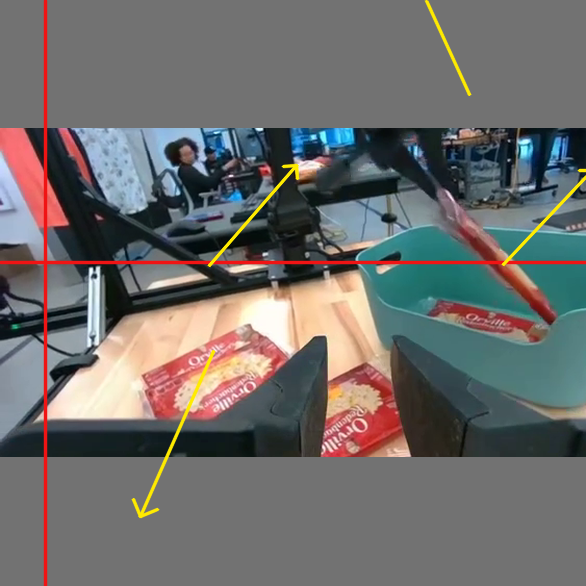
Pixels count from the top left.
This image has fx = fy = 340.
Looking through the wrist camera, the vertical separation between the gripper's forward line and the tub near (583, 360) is 9.3 centimeters down.
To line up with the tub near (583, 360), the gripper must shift right.
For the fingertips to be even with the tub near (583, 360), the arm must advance 13.9 centimeters.
